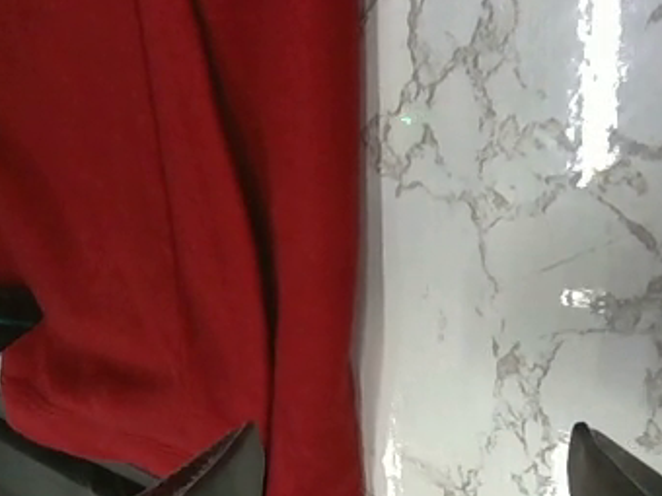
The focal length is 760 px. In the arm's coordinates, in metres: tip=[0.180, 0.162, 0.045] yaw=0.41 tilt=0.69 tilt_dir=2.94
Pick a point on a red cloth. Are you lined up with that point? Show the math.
Red cloth: at (125, 47)
Going straight down, the gripper lands at: (503, 366)
Offset right in the image ≈ -0.106 m
Offset up in the image ≈ 0.065 m
Image right, in the arm's axes = (cos(yaw), sin(yaw)) = (cos(0.41), sin(0.41)) = (0.917, 0.399)
Image up, in the arm's axes = (-sin(yaw), cos(yaw)) = (-0.399, 0.917)
Move = offset right × image right + offset up × image up = -0.106 × (0.917, 0.399) + 0.065 × (-0.399, 0.917) = (-0.123, 0.017) m
New position = tip + move = (0.180, 0.162) + (-0.123, 0.017) = (0.057, 0.179) m
Distance to move = √((-0.123)² + 0.017²) = 0.124 m
Lined up (within 0.02 m)? 0.124 ≥ 0.02, so no
